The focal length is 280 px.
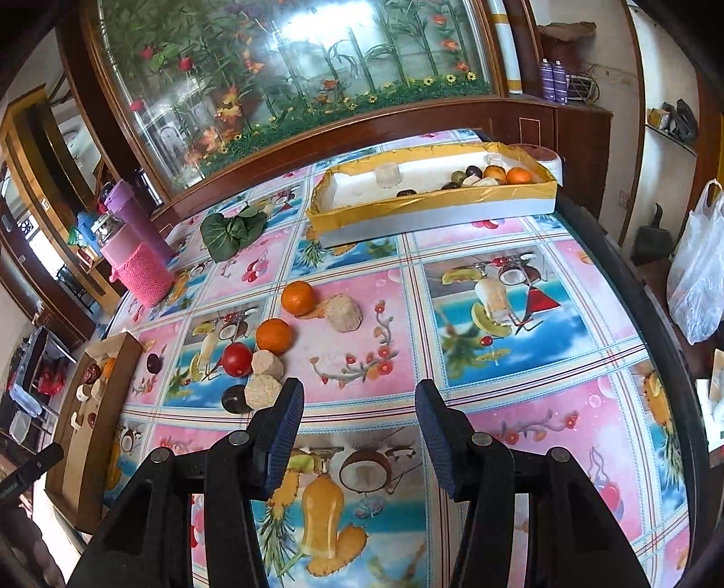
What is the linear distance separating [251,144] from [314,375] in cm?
133.1

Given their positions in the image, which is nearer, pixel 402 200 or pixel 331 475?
pixel 331 475

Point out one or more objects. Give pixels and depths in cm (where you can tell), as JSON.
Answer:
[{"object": "white plastic bag", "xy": [697, 271]}, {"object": "tomato", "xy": [236, 358], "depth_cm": 22.3}, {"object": "gold-rimmed white box", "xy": [430, 203], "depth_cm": 26.2}, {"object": "dark fruit", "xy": [234, 398], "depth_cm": 20.0}]

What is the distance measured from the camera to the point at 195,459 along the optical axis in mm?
68

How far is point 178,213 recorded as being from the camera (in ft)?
4.189

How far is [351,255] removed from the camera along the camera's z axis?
0.994ft

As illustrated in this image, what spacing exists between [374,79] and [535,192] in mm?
1145

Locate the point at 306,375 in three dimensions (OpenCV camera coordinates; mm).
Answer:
(-42, 51, 219)

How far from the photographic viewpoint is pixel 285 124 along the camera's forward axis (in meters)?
1.063

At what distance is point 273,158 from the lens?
111.2cm

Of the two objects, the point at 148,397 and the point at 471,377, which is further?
the point at 148,397

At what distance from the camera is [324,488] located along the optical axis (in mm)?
155

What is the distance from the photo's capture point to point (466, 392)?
6.73 inches

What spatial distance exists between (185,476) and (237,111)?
55.71 inches

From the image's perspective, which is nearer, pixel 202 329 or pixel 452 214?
pixel 452 214

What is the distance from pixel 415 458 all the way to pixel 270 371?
0.127 metres

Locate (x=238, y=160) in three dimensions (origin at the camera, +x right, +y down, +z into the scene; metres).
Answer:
(-0.592, -0.750, 1.138)

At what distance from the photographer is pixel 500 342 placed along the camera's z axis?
186mm
